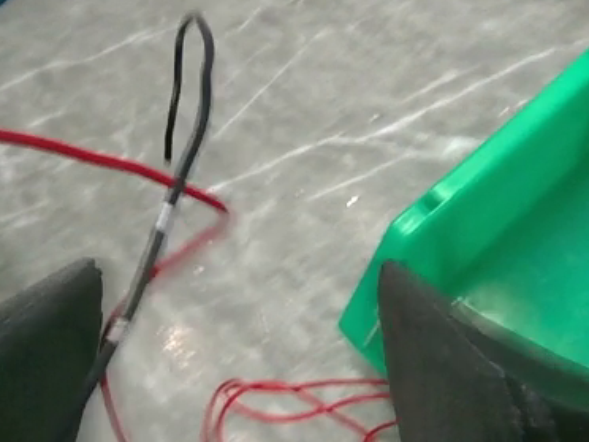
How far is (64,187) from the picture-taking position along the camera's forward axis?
1.239 feet

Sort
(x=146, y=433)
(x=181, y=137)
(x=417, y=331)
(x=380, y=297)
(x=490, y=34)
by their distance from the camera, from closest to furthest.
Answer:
1. (x=417, y=331)
2. (x=380, y=297)
3. (x=146, y=433)
4. (x=490, y=34)
5. (x=181, y=137)

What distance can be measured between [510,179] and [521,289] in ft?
0.203

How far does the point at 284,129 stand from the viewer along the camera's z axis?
354mm

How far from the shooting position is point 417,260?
9.71 inches

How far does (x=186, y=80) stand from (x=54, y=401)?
0.996ft

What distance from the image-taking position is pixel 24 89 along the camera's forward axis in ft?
1.380

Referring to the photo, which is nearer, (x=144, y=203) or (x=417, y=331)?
(x=417, y=331)

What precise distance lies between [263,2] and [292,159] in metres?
0.119

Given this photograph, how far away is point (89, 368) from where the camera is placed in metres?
0.130

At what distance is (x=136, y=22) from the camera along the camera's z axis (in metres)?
0.417

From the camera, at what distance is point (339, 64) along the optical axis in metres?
0.361

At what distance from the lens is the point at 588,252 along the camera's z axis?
28.5 cm

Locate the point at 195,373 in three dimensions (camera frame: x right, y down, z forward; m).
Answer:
(-0.050, 0.076, 0.311)

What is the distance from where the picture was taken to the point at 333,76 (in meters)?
0.359

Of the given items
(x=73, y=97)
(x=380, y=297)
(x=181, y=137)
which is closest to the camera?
(x=380, y=297)

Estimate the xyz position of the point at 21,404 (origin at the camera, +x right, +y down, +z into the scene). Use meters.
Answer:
(-0.042, 0.028, 0.094)

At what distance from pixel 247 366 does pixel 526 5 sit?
246 mm

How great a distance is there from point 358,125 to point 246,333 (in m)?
0.127

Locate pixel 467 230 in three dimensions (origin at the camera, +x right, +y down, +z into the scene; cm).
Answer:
(7.1, 0.4, 26.0)

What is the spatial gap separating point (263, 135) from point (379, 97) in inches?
2.68

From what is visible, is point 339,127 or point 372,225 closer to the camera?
point 372,225

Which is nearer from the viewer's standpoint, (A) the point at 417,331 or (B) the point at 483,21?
(A) the point at 417,331
